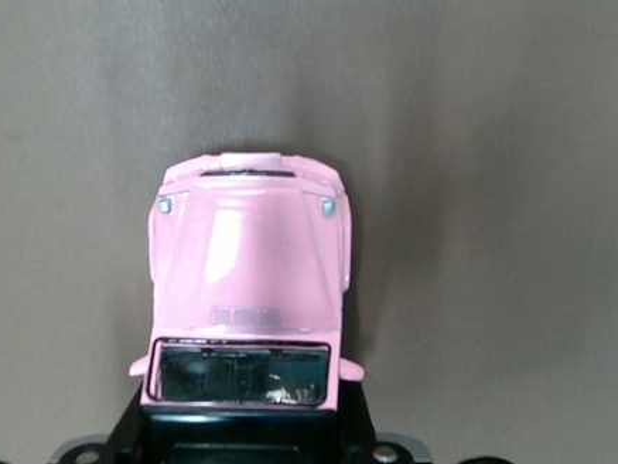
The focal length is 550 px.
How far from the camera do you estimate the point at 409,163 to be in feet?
0.506

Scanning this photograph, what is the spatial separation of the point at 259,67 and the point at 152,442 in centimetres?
9.7

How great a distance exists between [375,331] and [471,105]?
0.071 m

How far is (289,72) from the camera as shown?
0.483 feet

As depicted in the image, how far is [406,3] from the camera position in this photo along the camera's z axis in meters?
0.142

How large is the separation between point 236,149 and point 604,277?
11.2 cm

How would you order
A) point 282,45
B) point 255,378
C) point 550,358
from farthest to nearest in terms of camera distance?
1. point 550,358
2. point 282,45
3. point 255,378

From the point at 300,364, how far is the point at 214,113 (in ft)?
0.234

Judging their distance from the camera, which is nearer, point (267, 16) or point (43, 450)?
point (267, 16)

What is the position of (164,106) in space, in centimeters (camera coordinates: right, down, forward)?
(-4.0, -3.5, 14.9)

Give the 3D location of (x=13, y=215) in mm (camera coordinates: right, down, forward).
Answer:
(-87, -5, 158)

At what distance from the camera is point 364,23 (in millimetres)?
144

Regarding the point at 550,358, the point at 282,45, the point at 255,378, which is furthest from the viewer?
the point at 550,358

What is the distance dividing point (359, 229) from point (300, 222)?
3.5 cm

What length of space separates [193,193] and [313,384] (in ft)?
0.170

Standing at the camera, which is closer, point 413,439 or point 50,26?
point 50,26

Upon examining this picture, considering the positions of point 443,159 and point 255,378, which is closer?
point 255,378

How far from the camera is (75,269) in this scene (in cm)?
16.2

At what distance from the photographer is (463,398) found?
6.80 inches

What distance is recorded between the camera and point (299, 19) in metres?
0.144

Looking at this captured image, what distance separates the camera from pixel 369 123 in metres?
0.151

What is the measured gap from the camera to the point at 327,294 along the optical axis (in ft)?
0.434

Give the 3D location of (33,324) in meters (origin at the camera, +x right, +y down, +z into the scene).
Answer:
(-0.085, 0.029, 0.166)
